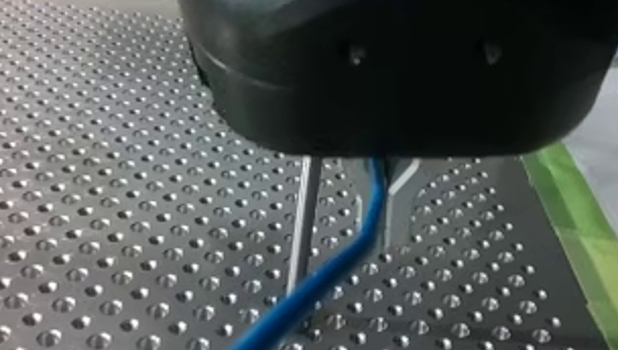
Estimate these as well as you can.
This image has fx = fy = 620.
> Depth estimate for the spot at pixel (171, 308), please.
approx. 280 mm
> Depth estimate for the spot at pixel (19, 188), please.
approx. 351 mm
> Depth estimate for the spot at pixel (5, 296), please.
approx. 276 mm
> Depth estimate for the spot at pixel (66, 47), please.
approx. 516 mm
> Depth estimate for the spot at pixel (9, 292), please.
approx. 277 mm
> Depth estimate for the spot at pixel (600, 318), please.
approx. 305 mm
